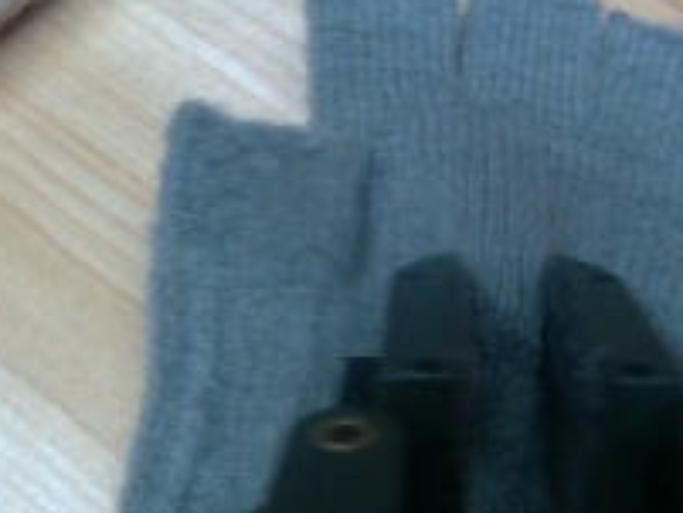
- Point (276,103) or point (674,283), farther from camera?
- point (276,103)
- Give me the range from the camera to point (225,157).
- roughly 113 millimetres
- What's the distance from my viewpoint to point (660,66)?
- roughly 114 millimetres
